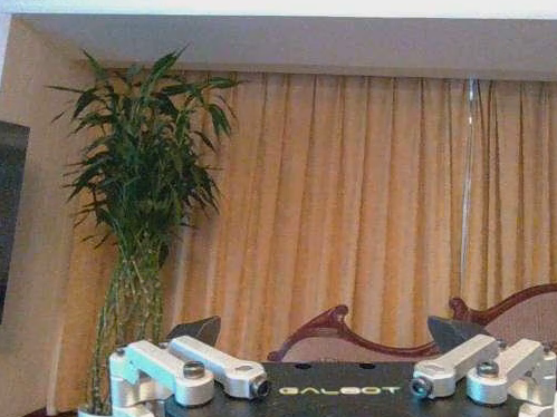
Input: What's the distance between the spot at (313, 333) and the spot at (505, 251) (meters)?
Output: 1.33 m
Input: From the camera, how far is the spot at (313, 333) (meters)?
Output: 2.13 m
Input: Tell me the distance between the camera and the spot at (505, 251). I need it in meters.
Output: 2.57 m
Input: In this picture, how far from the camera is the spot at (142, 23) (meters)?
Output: 2.38 m
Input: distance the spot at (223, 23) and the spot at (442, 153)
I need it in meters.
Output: 1.49 m
